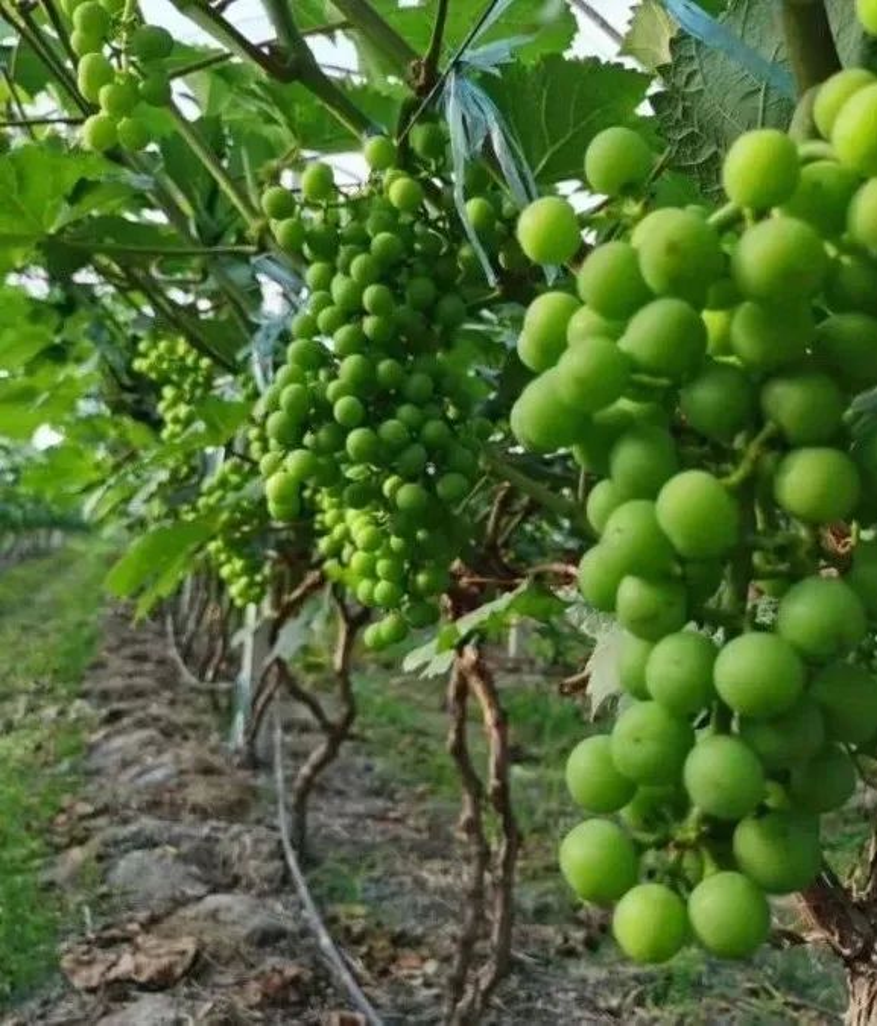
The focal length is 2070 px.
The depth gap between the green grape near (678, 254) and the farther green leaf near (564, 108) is 29.5cm.
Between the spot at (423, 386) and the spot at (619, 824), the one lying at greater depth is the spot at (423, 386).
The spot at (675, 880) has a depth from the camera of 44.8cm.
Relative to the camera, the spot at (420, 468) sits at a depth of 70.6cm.
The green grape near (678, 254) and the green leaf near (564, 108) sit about 30.8cm from each other.
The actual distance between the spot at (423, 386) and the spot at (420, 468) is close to 2.8cm.
